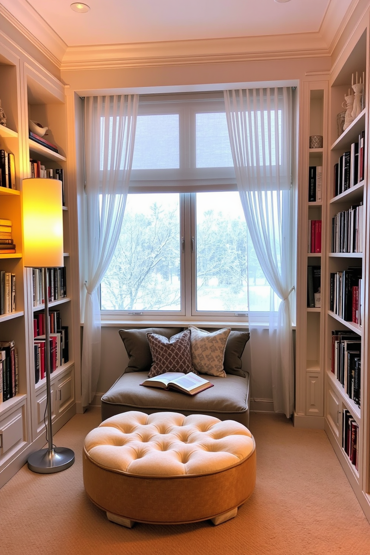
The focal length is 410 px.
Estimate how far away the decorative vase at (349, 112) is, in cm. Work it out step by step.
Opposite edges: (348, 90), (348, 126)
Actual span ≈ 23.7 cm
Apparent span = 126 - 90 = 36 px
Distance from the camera = focal length × actual span / apparent span = 410 × 23.7 / 36 = 269.9 cm
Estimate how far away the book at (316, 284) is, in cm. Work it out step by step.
Opposite edges: (316, 265), (316, 307)
Actual span ≈ 32.1 cm
Apparent span = 307 - 265 = 42 px
Distance from the camera = focal length × actual span / apparent span = 410 × 32.1 / 42 = 313.4 cm
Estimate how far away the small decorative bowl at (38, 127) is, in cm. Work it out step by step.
Opposite edges: (28, 123), (46, 132)
Actual span ≈ 14.5 cm
Apparent span = √((46 - 28)² + (132 - 123)²) = 20 px
Distance from the camera = focal length × actual span / apparent span = 410 × 14.5 / 20 = 297.2 cm
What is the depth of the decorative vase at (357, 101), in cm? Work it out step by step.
Opposite edges: (356, 83), (356, 117)
Actual span ≈ 21.7 cm
Apparent span = 117 - 83 = 34 px
Distance from the camera = focal length × actual span / apparent span = 410 × 21.7 / 34 = 261.7 cm
